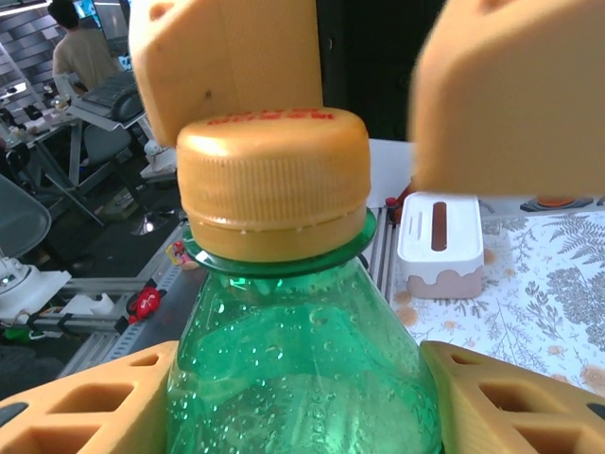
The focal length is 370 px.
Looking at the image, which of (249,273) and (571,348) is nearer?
(249,273)

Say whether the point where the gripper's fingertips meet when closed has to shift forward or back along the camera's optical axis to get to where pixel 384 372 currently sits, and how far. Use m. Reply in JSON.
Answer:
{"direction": "back", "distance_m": 0.023}

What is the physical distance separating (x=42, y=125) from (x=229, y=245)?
3.72m

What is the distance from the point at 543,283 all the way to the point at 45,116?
11.953ft

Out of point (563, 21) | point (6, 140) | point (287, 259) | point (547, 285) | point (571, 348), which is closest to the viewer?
point (563, 21)

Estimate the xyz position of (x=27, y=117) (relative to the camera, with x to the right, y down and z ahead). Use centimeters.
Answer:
(-237.5, -93.4, 317.8)

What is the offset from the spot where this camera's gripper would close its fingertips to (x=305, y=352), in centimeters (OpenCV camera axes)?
(0.0, -1.2, -2.7)

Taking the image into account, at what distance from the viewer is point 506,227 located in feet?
2.23

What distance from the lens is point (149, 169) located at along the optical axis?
4.475 feet

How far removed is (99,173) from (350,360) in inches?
149.33

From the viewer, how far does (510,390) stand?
71mm

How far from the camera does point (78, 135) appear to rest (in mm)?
3100

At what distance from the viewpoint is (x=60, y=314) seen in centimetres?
85.7

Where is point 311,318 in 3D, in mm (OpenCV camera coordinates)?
(1, 17, 67)

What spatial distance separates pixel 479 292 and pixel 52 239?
358.2 centimetres

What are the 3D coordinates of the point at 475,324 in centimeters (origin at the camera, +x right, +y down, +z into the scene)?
(25.0, 14.4, 54.1)

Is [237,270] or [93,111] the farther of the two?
[93,111]

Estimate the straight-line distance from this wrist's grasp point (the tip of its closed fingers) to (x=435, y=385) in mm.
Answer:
31

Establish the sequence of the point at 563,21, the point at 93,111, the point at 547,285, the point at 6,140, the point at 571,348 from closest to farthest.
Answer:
the point at 563,21 → the point at 571,348 → the point at 547,285 → the point at 93,111 → the point at 6,140

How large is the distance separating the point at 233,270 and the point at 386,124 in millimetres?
85

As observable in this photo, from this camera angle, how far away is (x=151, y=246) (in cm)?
263.7

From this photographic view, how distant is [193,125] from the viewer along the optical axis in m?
0.06

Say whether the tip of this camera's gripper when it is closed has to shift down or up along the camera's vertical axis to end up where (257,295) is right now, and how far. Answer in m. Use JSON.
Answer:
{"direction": "up", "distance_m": 0.022}

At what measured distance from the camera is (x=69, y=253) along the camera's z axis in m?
2.93

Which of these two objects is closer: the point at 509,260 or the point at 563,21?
the point at 563,21

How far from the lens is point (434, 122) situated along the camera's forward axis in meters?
0.04

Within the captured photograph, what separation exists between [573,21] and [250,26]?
5.2cm
